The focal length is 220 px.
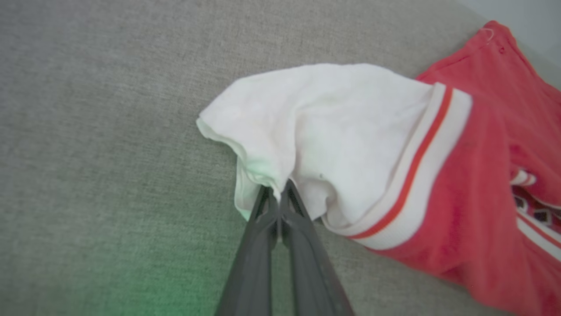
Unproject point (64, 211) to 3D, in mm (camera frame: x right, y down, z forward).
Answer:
(-85, 25, 82)

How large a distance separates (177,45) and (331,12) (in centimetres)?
11.3

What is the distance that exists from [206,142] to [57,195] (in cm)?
6.2

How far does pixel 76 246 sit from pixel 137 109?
62 millimetres

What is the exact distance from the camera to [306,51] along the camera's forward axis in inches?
5.38

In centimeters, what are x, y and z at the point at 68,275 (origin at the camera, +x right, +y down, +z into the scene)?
(-8.0, 4.9, 7.7)

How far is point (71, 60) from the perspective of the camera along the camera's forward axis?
10.5cm

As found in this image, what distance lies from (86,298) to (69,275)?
11mm

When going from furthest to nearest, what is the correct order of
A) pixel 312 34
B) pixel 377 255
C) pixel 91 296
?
1. pixel 312 34
2. pixel 377 255
3. pixel 91 296

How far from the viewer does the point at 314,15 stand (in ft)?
0.506

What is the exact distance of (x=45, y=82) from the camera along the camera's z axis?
0.097 meters

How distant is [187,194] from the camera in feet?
0.304

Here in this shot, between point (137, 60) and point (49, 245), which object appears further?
point (137, 60)

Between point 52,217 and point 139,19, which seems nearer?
point 52,217

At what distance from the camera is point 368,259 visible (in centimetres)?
10.3

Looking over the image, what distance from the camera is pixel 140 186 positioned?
0.090 meters

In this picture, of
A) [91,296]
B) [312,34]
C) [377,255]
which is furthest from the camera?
[312,34]

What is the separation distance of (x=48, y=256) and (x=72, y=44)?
0.339 feet

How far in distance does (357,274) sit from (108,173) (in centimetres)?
12.0

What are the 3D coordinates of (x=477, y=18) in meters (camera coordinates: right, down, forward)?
(0.210, -0.137, 0.217)

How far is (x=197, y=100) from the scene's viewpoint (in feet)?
0.356

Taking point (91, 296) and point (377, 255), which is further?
point (377, 255)

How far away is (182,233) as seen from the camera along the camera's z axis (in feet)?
0.287
